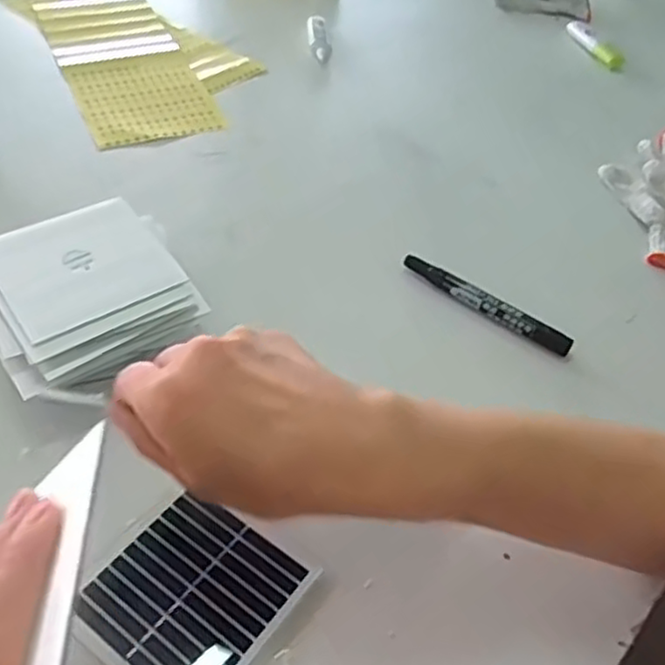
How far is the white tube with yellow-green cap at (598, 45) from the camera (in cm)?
85.2
